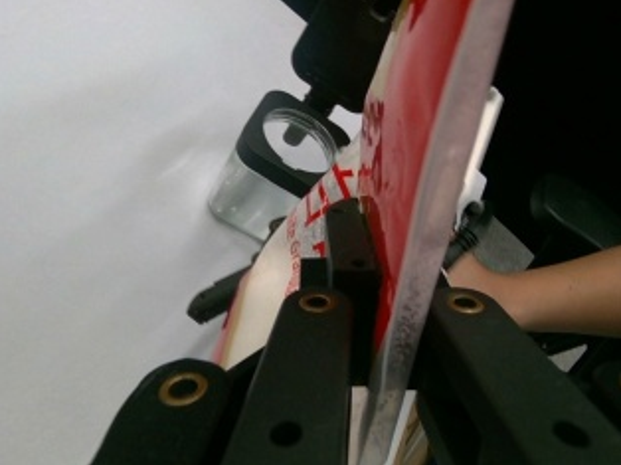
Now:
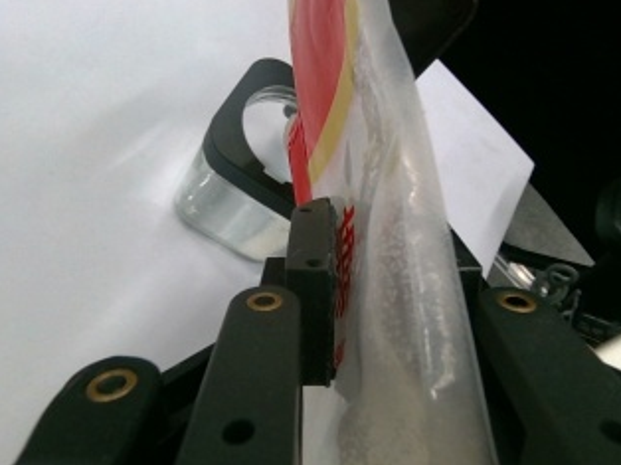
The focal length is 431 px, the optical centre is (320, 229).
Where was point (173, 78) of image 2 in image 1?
[196, 116]
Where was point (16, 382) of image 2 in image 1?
[107, 329]
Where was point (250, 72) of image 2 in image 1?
[265, 98]
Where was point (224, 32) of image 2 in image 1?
[230, 83]
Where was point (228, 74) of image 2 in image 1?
[236, 113]
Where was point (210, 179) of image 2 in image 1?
[240, 174]
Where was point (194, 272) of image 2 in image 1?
[227, 254]
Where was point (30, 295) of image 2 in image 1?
[110, 268]
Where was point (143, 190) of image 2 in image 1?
[183, 195]
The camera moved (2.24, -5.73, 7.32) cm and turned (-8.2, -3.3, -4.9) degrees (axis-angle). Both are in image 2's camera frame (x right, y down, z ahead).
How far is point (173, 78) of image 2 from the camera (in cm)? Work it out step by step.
Same point in image 1: (196, 116)
Lens distortion: small
Corrected for the turn = (196, 116) rotated by (8.2, 3.3, 4.9) degrees = (230, 40)
Parallax in x = 230 − 173 = 57 px
Pixels from centre = 230 − 320 = -90 px
Depth = (focal length × move right − pixels from centre × move ahead) ÷ parallax = (431 × 2.24 − (-90) × 7.32) ÷ 57 = (965.44 − (-658.8)) ÷ 57 = 1624.24 ÷ 57 = 28.5 cm
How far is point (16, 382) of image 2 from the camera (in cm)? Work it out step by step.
Same point in image 1: (107, 329)
Lens distortion: small
Corrected for the turn = (107, 329) rotated by (8.2, 3.3, 4.9) degrees = (136, 247)
Parallax in y = 247 − 382 = -135 px
Pixels from centre = 247 − 229 = 18 px
Depth = (focal length × move down − pixels from centre × move ahead) ÷ parallax = (431 × (-5.73) − 18 × 7.32) ÷ (-135) = (-2469.63 − 131.76) ÷ (-135) = -2601.39 ÷ (-135) = 19.3 cm
